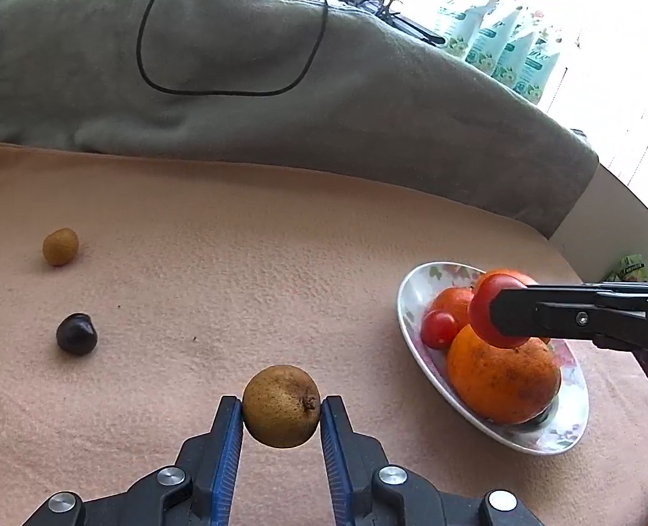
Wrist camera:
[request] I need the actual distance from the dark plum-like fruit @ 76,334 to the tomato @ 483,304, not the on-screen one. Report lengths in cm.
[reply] 19.8 centimeters
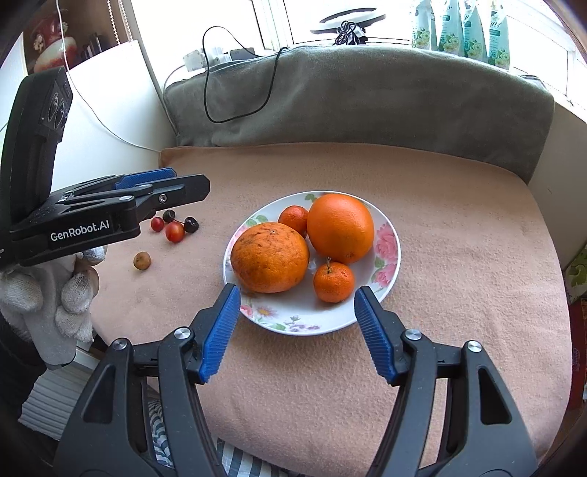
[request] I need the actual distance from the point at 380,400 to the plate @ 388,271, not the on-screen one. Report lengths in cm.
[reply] 11.4 centimeters
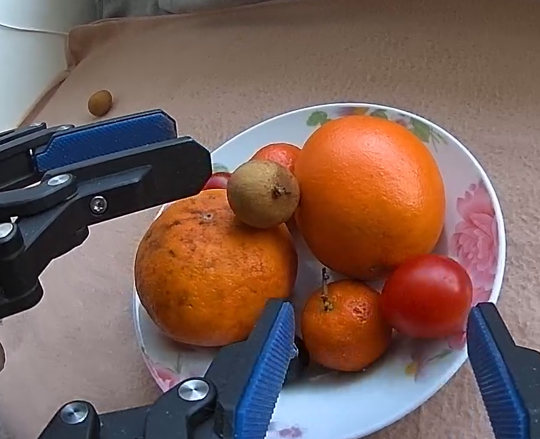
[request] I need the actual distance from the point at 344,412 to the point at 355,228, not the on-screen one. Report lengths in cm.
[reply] 6.9 centimeters
